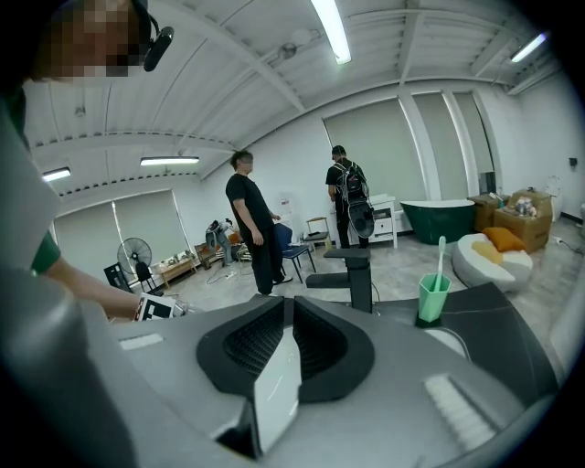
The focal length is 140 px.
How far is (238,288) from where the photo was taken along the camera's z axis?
2.249 meters

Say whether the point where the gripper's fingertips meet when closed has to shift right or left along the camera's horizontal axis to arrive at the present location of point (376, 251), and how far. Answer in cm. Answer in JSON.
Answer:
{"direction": "right", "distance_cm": 153.6}

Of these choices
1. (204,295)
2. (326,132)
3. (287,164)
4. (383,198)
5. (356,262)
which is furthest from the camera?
(287,164)

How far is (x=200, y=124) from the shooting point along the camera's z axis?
200.7 centimetres

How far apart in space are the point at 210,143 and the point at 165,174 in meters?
2.045

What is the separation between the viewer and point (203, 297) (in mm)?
2163

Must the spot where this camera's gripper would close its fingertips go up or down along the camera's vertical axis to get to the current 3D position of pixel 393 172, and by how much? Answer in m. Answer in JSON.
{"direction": "up", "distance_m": 1.156}

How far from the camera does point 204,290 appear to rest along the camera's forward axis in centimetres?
243.9

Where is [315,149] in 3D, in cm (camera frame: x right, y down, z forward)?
(62.4, -168.8, 268.4)

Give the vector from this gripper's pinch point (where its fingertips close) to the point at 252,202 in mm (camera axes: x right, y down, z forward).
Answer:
(-355, -331, 1336)

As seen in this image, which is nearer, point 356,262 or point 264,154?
point 356,262

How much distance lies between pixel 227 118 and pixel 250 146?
1145 millimetres

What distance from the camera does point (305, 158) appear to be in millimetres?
2826

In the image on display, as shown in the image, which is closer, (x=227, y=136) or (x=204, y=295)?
(x=204, y=295)

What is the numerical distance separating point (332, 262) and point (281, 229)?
3.428 feet

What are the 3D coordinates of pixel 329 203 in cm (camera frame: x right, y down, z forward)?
(92.0, -53.8, 286.2)

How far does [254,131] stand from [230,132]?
56.6 cm

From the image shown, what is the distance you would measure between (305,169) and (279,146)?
86.8 centimetres

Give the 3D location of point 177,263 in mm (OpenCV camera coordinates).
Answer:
(-3245, 1057, 3438)

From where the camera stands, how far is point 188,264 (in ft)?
12.005

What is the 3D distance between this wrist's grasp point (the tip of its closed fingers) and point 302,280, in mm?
2037

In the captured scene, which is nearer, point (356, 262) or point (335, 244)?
point (356, 262)

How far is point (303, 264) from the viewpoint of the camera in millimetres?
2484

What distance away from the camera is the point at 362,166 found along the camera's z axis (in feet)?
8.099

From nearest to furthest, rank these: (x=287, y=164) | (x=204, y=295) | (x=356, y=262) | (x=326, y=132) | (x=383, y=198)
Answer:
1. (x=356, y=262)
2. (x=383, y=198)
3. (x=204, y=295)
4. (x=326, y=132)
5. (x=287, y=164)

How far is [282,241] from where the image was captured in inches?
88.34

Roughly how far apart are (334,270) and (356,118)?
2991 mm
